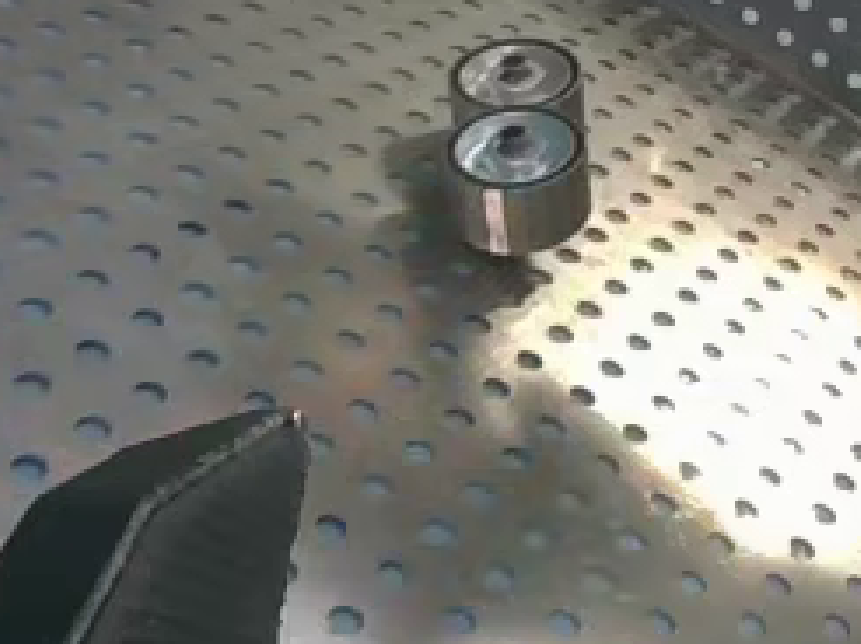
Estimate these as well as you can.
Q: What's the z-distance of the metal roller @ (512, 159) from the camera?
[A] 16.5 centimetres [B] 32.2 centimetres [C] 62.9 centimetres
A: B
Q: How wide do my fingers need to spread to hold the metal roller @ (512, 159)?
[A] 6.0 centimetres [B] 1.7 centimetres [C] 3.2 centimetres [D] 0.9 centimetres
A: C
